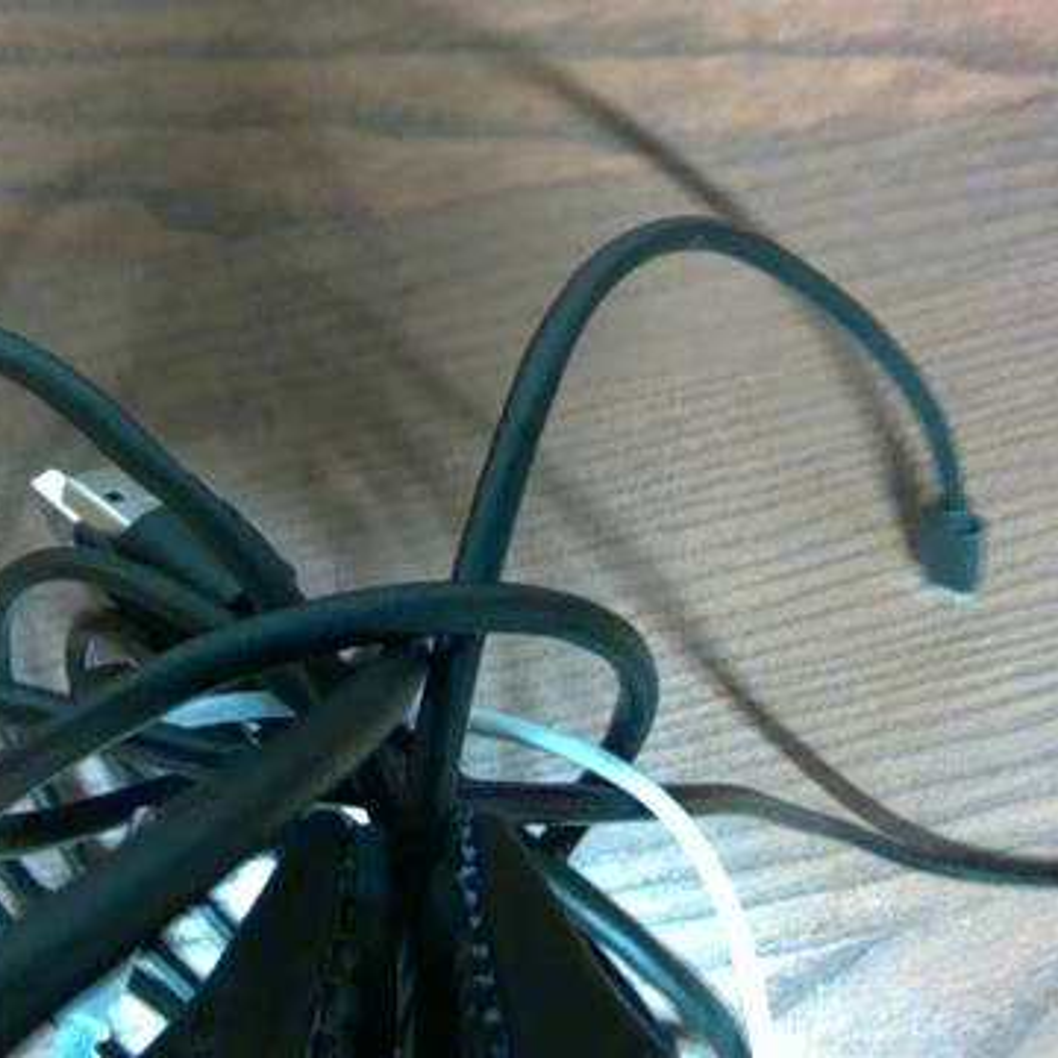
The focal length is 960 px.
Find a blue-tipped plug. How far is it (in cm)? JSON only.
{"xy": [947, 539], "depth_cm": 21.5}
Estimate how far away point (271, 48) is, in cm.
19.1
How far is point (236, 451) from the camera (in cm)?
19.4
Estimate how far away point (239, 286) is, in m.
0.192
